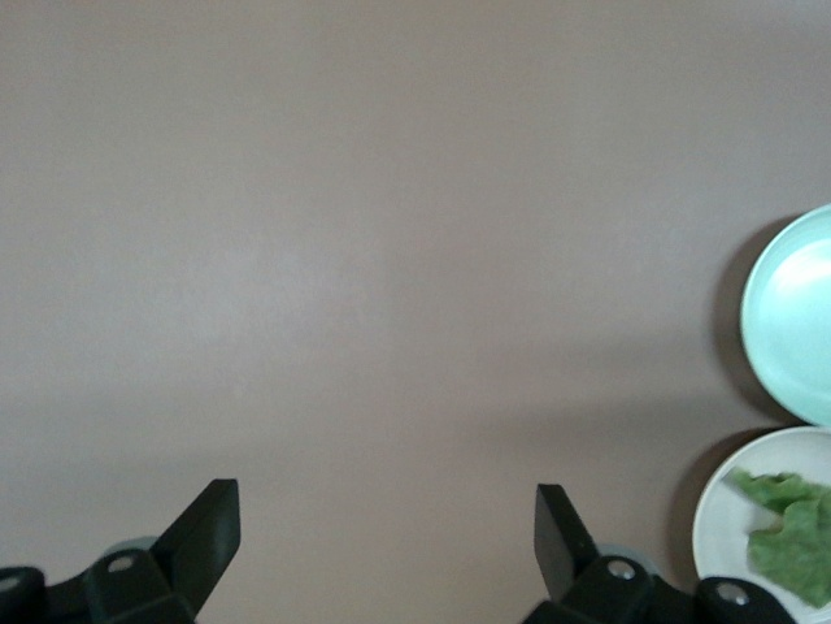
- How should I move — left/right, up/down — so the gripper aims at the blue plate at (786, 304)? Give it in cm. A rough figure will do. Format: JSON Positive means right and up.
- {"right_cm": 34, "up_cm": 5}
- After going 10 cm forward, am I still short of the blue plate at (786, 304)? Format: JSON
- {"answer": true}
